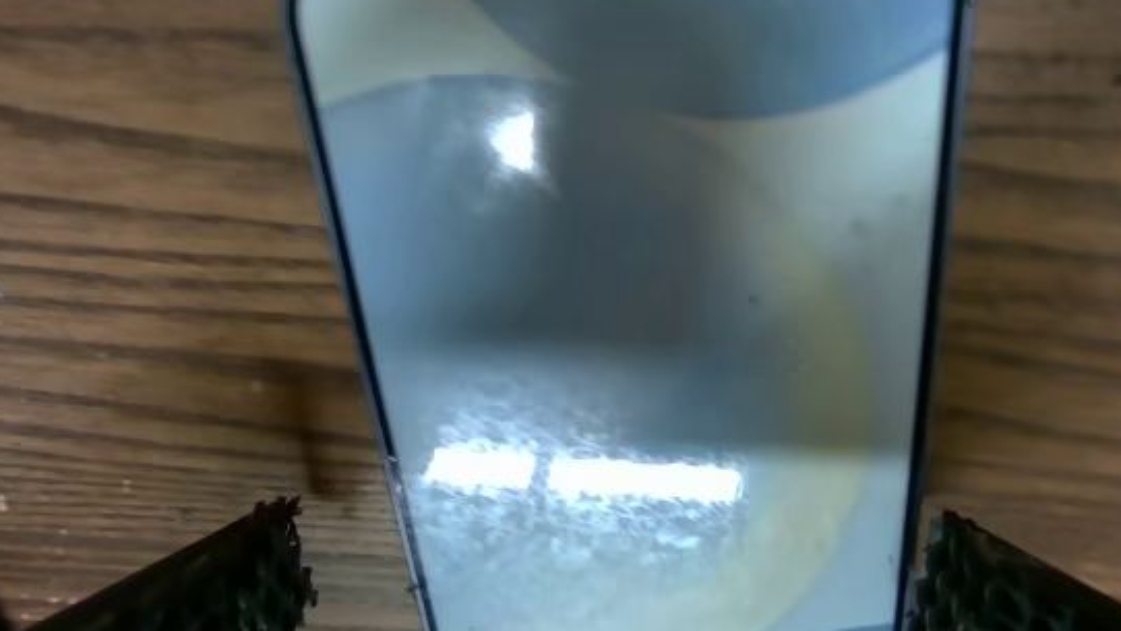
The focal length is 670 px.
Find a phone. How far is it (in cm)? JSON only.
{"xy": [631, 125], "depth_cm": 8.0}
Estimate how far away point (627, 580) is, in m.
0.104
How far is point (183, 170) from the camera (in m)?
0.087
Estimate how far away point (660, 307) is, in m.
0.089
